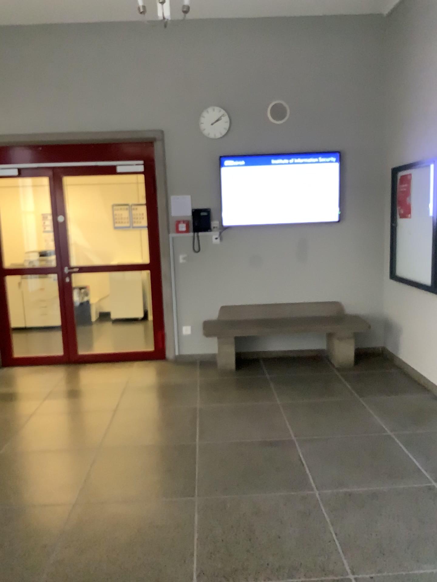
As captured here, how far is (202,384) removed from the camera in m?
4.66

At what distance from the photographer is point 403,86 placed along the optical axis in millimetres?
4711

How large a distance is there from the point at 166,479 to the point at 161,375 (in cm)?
202

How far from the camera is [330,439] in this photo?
11.3 ft

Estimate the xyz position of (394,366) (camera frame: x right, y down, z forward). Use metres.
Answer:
(1.71, 0.79, 4.74)

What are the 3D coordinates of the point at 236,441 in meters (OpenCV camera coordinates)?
(0.14, 1.11, 3.46)

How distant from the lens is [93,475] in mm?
3061

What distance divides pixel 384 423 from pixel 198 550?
1.87 metres

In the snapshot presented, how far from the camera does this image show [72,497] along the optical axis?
282 cm

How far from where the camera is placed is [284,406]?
4.03 metres

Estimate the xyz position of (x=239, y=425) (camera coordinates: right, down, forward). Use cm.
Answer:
(16, 107, 372)

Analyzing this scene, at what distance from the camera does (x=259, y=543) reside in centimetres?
240

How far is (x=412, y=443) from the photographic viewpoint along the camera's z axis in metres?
3.32

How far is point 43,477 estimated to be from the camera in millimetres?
3061

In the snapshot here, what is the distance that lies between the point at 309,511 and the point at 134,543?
93 cm

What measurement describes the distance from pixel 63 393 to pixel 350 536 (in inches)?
116
